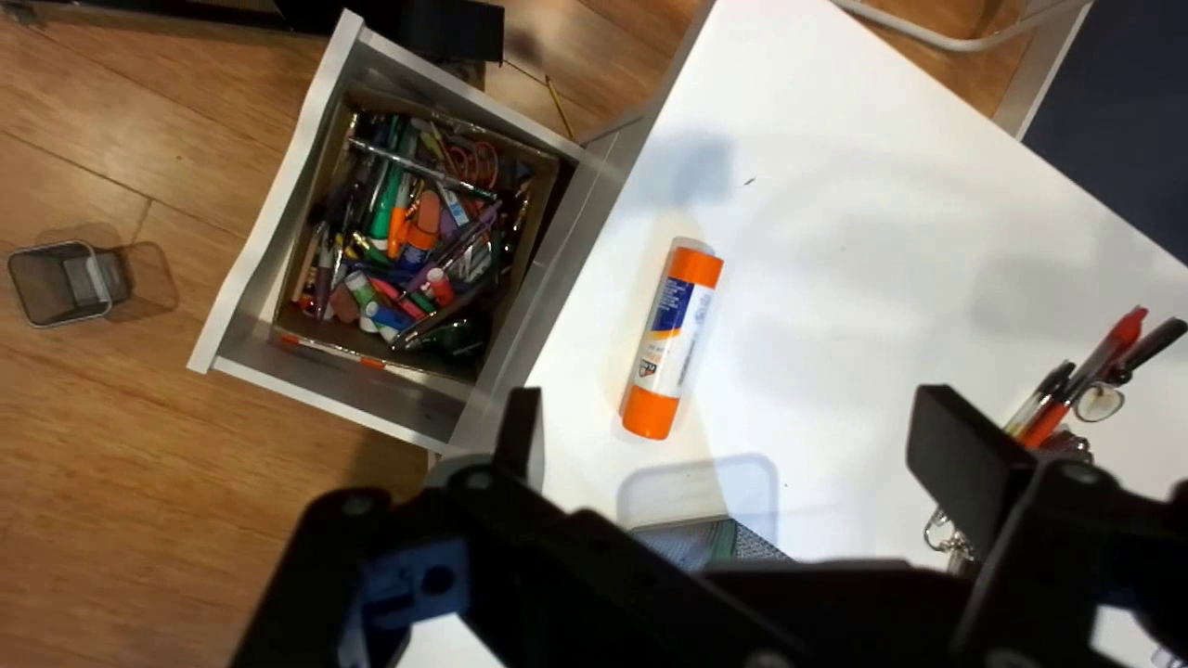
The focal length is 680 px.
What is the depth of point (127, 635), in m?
1.078
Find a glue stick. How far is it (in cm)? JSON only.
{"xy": [694, 267], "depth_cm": 36.8}
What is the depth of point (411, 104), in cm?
61.4
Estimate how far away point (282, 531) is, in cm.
110.7
